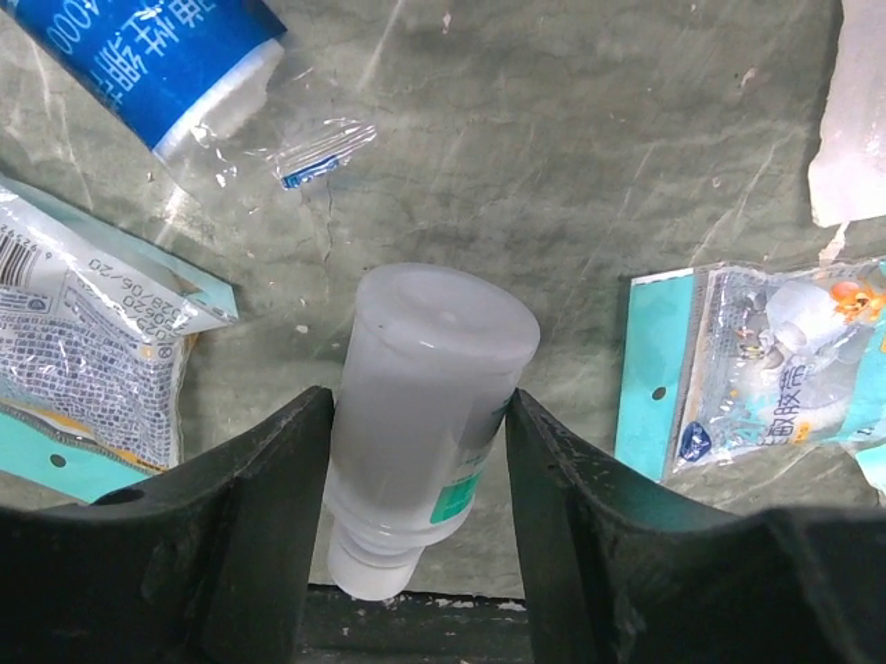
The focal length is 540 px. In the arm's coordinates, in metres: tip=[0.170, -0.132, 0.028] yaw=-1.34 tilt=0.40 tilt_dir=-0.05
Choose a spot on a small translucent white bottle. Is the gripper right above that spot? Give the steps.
Small translucent white bottle: at (431, 401)
Where the gripper would land: (446, 403)
Error right in the picture: about -0.007 m
Error up in the picture: about 0.016 m
Picture right, in the arm's axes = (cos(yaw), sin(yaw)) = (cos(-1.34), sin(-1.34)) = (0.229, -0.973)
Picture up, in the arm's axes = (-sin(yaw), cos(yaw)) = (0.973, 0.229)
Move = error right * picture right + error up * picture up = -0.007 * (0.229, -0.973) + 0.016 * (0.973, 0.229) = (0.014, 0.010) m
Target = tip + move = (0.170, -0.132) + (0.014, 0.010) = (0.184, -0.122) m
Distance to move = sqrt(0.014^2 + 0.010^2) = 0.017 m
Lined up (within 0.02 m)? 0.017 < 0.02, so yes
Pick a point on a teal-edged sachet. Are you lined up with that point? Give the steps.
Teal-edged sachet: at (755, 365)
Where the gripper would land: (446, 403)
Error right in the picture: about 0.096 m
Error up in the picture: about 0.000 m
Picture right, in the arm's axes = (cos(yaw), sin(yaw)) = (cos(-1.34), sin(-1.34)) = (0.229, -0.973)
Picture up, in the arm's axes = (-sin(yaw), cos(yaw)) = (0.973, 0.229)
Move = error right * picture right + error up * picture up = 0.096 * (0.229, -0.973) + 0.000 * (0.973, 0.229) = (0.022, -0.093) m
Target = tip + move = (0.170, -0.132) + (0.022, -0.093) = (0.192, -0.225) m
Distance to move = sqrt(0.022^2 + (-0.093)^2) = 0.096 m
Lined up (within 0.02 m)? 0.096 >= 0.02, so no
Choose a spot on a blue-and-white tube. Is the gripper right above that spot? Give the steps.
Blue-and-white tube: at (168, 62)
Where the gripper would land: (446, 403)
Error right in the picture: about -0.051 m
Error up in the picture: about 0.085 m
Picture right, in the arm's axes = (cos(yaw), sin(yaw)) = (cos(-1.34), sin(-1.34)) = (0.229, -0.973)
Picture up, in the arm's axes = (-sin(yaw), cos(yaw)) = (0.973, 0.229)
Move = error right * picture right + error up * picture up = -0.051 * (0.229, -0.973) + 0.085 * (0.973, 0.229) = (0.071, 0.069) m
Target = tip + move = (0.170, -0.132) + (0.071, 0.069) = (0.241, -0.063) m
Distance to move = sqrt(0.071^2 + 0.069^2) = 0.099 m
Lined up (within 0.02 m)? 0.099 >= 0.02, so no
